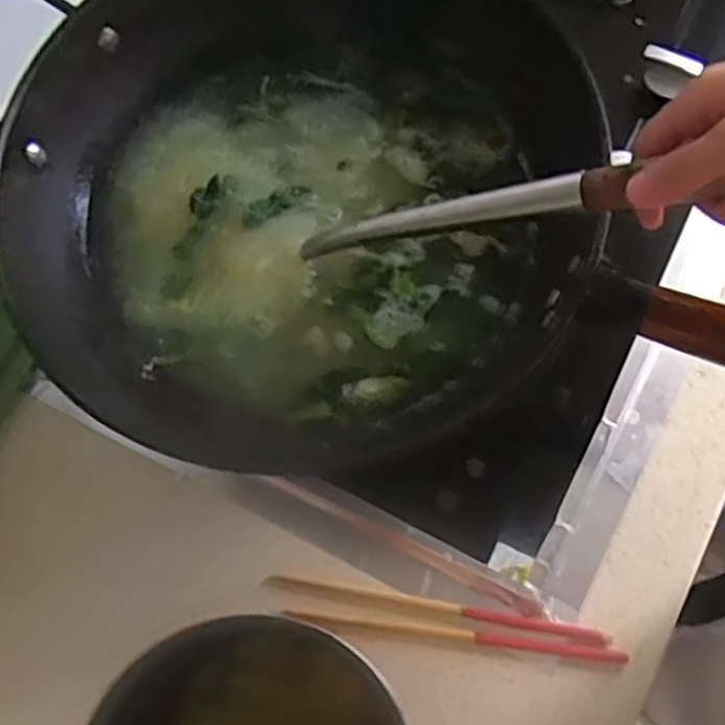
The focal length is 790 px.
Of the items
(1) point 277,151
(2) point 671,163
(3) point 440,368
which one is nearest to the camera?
(2) point 671,163

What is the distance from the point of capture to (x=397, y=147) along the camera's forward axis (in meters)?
0.54

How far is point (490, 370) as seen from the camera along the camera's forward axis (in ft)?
1.56

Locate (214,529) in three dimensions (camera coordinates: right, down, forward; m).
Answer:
(-0.106, 0.121, 0.575)

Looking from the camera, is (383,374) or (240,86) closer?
(383,374)

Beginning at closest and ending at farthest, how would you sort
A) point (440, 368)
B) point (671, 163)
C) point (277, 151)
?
point (671, 163)
point (440, 368)
point (277, 151)

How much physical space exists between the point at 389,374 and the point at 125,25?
296 mm

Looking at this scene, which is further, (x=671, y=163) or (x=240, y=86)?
(x=240, y=86)

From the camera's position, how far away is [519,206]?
1.330ft

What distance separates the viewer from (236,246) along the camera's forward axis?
1.683 feet

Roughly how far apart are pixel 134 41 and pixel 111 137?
6.9 centimetres

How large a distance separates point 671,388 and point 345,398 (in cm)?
25.1

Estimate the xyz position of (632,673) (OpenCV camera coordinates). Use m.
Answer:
(0.184, 0.212, 0.509)

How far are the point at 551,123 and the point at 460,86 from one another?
72 mm

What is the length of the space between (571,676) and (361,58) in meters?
0.45

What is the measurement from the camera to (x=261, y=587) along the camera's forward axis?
0.56 meters

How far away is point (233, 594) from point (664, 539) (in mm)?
310

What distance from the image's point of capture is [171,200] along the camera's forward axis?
538 mm

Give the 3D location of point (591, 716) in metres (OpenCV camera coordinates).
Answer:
(0.156, 0.241, 0.509)

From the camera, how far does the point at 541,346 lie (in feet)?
1.57

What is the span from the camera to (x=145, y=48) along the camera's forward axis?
1.876 feet

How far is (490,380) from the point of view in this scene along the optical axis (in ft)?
1.56
